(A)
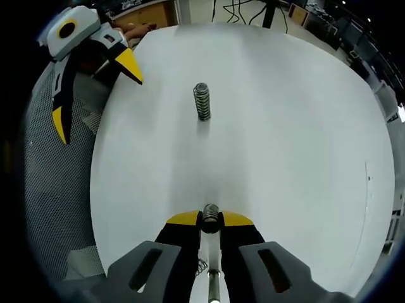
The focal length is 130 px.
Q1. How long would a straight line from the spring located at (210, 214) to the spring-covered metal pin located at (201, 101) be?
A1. The spring located at (210, 214) and the spring-covered metal pin located at (201, 101) are 11.2 cm apart.

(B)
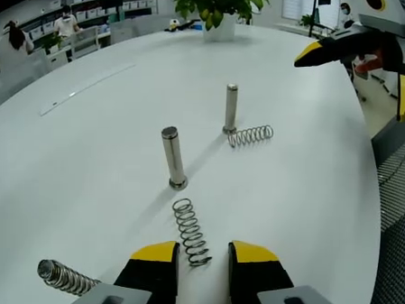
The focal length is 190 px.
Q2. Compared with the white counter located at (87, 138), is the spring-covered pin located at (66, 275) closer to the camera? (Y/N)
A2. Y.

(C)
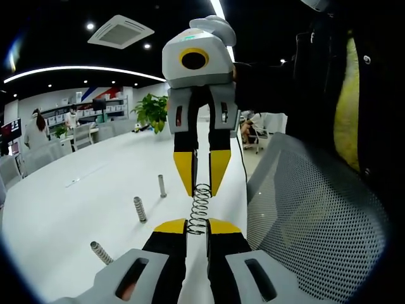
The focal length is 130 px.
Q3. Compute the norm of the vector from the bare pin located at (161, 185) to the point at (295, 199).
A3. Measured point to point, the bare pin located at (161, 185) and the point at (295, 199) are 27.8 cm apart.

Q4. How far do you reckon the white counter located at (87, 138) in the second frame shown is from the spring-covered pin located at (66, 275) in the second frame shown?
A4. Measured in 3D, the distance from the white counter located at (87, 138) in the second frame shown to the spring-covered pin located at (66, 275) in the second frame shown is 20.6 cm.

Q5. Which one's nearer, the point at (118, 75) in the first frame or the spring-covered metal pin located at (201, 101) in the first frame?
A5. Of the point at (118, 75) in the first frame and the spring-covered metal pin located at (201, 101) in the first frame, the lower depth value goes to the spring-covered metal pin located at (201, 101) in the first frame.

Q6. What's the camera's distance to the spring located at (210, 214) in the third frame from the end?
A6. Looking through the camera, the spring located at (210, 214) in the third frame from the end is about 11.6 cm away.

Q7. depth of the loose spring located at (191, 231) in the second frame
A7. The z-distance from the camera to the loose spring located at (191, 231) in the second frame is 13.6 cm.

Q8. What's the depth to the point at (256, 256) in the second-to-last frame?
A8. Along the camera's viewing axis, the point at (256, 256) in the second-to-last frame is 8.7 cm out.

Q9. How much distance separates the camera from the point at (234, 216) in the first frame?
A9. Along the camera's viewing axis, the point at (234, 216) in the first frame is 9.9 cm out.

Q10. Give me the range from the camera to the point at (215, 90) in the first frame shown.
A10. Along the camera's viewing axis, the point at (215, 90) in the first frame shown is 18.3 cm out.

